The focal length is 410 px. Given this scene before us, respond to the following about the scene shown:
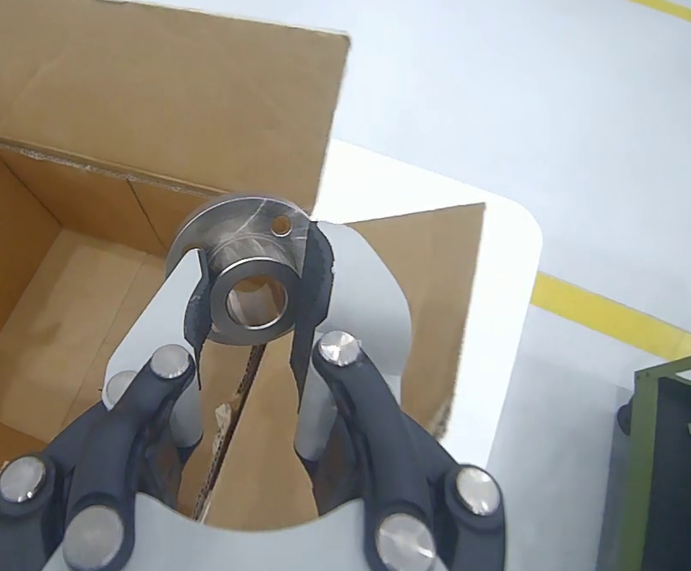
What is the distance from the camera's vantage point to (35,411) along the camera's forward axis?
1.195 feet

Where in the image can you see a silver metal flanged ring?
[240, 233]

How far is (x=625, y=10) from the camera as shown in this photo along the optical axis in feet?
5.64

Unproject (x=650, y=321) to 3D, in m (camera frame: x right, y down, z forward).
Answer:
(0.791, 0.093, 1.196)

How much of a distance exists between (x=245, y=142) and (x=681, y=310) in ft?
4.56

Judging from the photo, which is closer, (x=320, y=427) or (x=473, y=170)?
(x=320, y=427)

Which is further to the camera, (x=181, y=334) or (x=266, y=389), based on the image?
(x=266, y=389)

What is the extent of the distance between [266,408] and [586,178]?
143.3cm

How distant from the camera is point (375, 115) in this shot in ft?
4.49

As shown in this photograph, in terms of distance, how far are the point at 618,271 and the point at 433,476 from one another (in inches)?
55.16

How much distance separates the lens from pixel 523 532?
949mm

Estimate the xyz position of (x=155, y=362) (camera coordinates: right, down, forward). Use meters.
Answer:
(-0.038, 0.016, 0.078)

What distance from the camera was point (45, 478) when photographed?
0.06m

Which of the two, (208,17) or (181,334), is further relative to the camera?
(208,17)

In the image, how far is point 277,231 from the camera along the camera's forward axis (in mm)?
123

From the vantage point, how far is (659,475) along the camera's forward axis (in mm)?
900

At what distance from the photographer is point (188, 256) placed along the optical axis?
110 mm

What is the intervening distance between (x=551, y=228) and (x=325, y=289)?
1.33 metres
